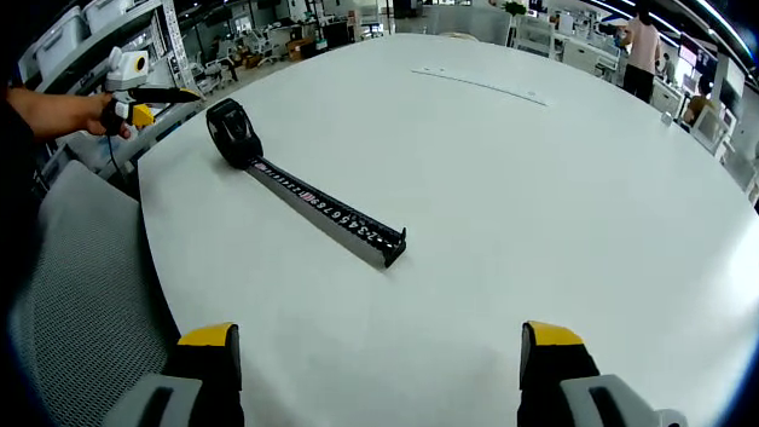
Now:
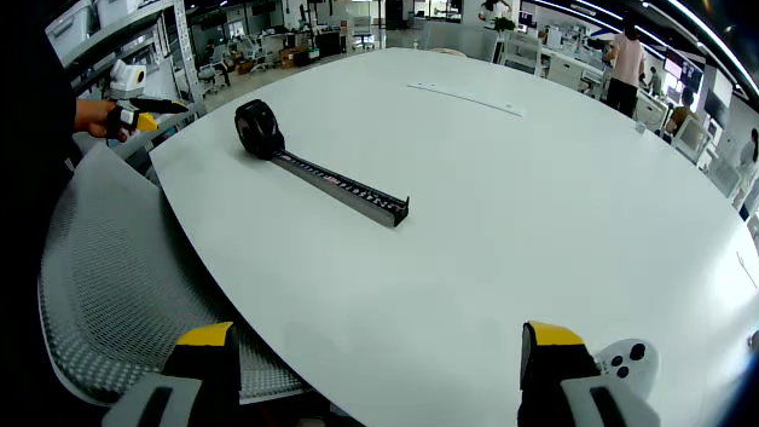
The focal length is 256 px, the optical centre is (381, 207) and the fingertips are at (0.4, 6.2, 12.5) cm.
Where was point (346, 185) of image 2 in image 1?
[325, 206]
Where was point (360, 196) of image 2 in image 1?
[341, 223]
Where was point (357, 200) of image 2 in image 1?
[338, 228]
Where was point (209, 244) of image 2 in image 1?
[178, 283]
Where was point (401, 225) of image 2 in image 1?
[395, 265]
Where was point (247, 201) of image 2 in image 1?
[214, 224]
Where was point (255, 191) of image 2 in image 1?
[224, 211]
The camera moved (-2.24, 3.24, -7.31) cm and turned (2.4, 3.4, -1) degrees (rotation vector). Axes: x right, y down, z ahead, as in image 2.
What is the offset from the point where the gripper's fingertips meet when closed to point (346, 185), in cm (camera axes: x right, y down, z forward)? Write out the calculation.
Same point in image 1: (325, 206)
Lens distortion: small
Without the rotation = (325, 206) rotated by (-2.4, -3.4, 1) degrees = (309, 216)
Disparity in x = 309 − 346 = -37 px
Pixels from centre = 309 − 381 = -72 px
Depth = (focal length × move right − pixels from centre × move ahead) ÷ disparity = (256 × (-2.24) − (-72) × (-7.31)) ÷ (-37) = (-573.44 − 526.32) ÷ (-37) = -1099.76 ÷ (-37) = 29.7 cm
Right of the camera = (x − centre x) × depth ÷ focal length = (346 − 381) × 29.7 ÷ 256 = -4.1 cm
Down from the camera = (y − centre y) × depth ÷ focal length = (185 − 207) × 29.7 ÷ 256 = -2.6 cm
From the fingertips = (right, down, depth) − fingertips = (-4.1, -2.6, 29.7) − (0.4, 6.2, 12.5) = (-4.5, -8.8, 17.2) cm
Is that point where the fingertips would close? no
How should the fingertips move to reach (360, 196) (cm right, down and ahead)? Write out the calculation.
Same point in image 1: (341, 223)
Lens distortion: small
Without the rotation = (341, 223) rotated by (-2.4, -3.4, 1) degrees = (325, 233)
Disparity in y = 233 − 196 = 37 px
Pixels from centre = 233 − 207 = 26 px
Depth = (focal length × move down − pixels from centre × move ahead) ÷ disparity = (256 × 3.24 − 26 × (-7.31)) ÷ 37 = (829.44 − (-190.06)) ÷ 37 = 1019.5 ÷ 37 = 27.6 cm
Right of the camera = (x − centre x) × depth ÷ focal length = (360 − 381) × 27.6 ÷ 256 = -2.3 cm
Down from the camera = (y − centre y) × depth ÷ focal length = (196 − 207) × 27.6 ÷ 256 = -1.2 cm
From the fingertips = (right, down, depth) − fingertips = (-2.3, -1.2, 27.6) − (0.4, 6.2, 12.5) = (-2.7, -7.4, 15.1) cm
Is that point where the fingertips would close? no
